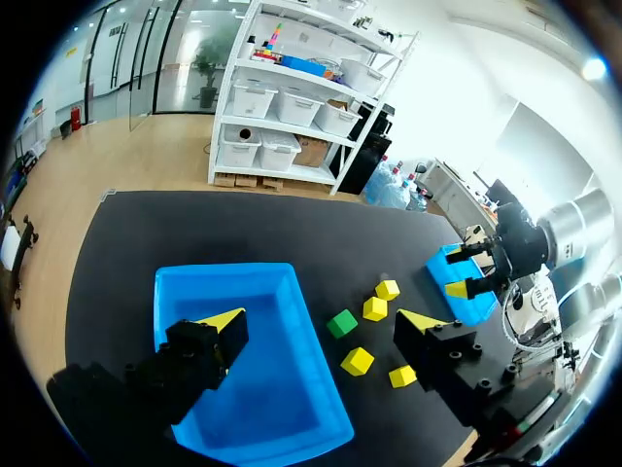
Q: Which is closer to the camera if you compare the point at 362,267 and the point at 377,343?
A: The point at 377,343, by the look of it.
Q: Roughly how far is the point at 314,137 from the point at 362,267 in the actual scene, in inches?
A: About 56.2 in.
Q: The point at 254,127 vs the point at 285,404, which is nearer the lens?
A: The point at 285,404 is in front.
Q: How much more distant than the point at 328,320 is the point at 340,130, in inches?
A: It's 44.5 in farther away.
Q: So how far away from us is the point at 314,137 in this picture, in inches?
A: I'd estimate 60.0 in.
